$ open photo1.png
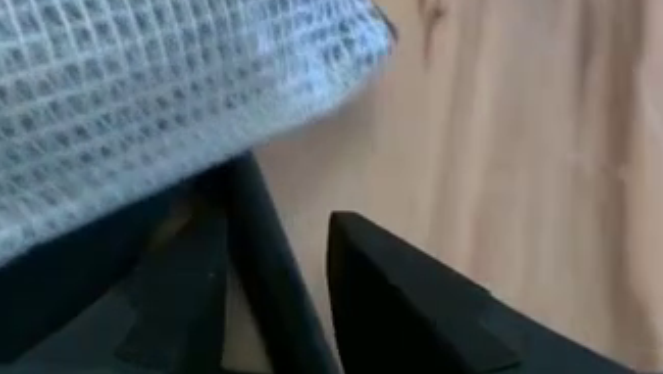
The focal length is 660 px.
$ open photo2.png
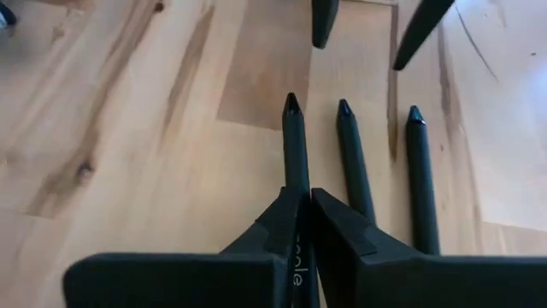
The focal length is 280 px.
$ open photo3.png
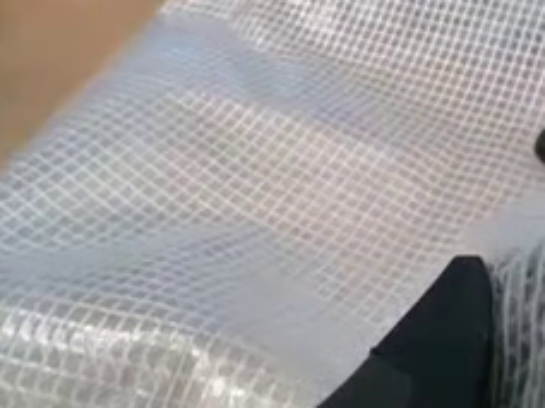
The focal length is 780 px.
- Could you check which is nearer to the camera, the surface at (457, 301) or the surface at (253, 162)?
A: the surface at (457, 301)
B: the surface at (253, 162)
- A
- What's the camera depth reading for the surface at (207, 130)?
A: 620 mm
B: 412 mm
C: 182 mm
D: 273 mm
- D
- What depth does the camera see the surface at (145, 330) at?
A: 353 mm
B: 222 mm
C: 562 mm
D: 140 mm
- B
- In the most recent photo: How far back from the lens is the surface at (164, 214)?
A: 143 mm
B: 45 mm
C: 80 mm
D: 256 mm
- D
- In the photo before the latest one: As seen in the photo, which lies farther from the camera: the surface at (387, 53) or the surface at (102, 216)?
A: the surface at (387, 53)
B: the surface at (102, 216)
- A
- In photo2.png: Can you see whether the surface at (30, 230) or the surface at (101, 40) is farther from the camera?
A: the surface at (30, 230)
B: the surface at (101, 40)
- B
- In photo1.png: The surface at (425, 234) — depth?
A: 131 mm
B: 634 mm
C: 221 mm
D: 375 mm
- A
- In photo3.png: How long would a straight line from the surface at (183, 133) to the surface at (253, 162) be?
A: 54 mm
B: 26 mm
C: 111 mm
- B
